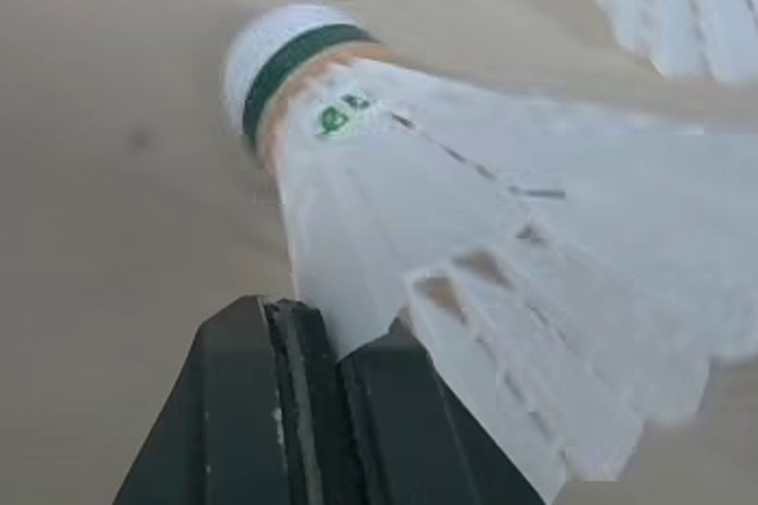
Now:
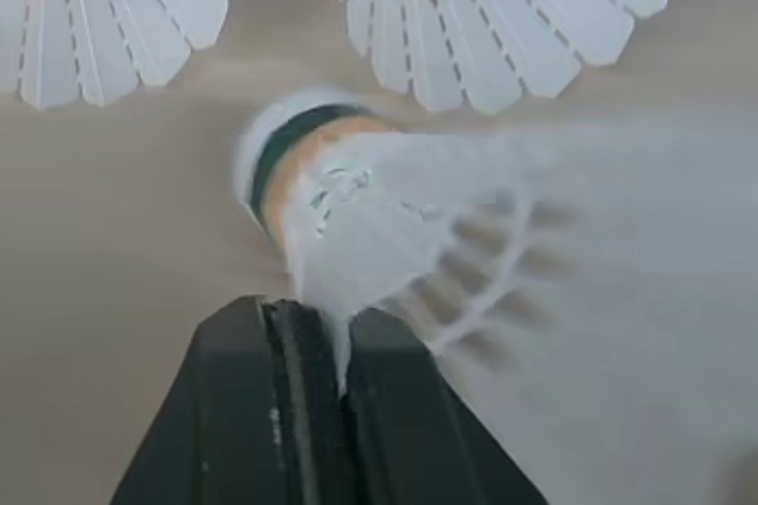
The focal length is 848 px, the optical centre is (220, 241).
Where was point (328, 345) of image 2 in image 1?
on the gripper
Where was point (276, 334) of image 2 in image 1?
on the gripper
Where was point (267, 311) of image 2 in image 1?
on the gripper
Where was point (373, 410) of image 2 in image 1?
on the gripper
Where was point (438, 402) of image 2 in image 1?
on the gripper
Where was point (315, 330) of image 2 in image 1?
on the gripper
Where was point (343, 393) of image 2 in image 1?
on the gripper
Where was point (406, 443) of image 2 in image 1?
on the gripper
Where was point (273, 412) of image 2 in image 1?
on the gripper
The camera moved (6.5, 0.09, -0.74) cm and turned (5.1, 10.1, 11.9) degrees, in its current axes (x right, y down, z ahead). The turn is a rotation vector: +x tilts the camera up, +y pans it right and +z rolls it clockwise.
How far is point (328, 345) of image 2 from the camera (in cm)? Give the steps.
Match in image 1: it moves with the camera, so can't triangulate
Depth by eye ~ 7.9 cm
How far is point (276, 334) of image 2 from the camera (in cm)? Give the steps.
Match in image 1: it moves with the camera, so can't triangulate
Depth by eye ~ 7.9 cm
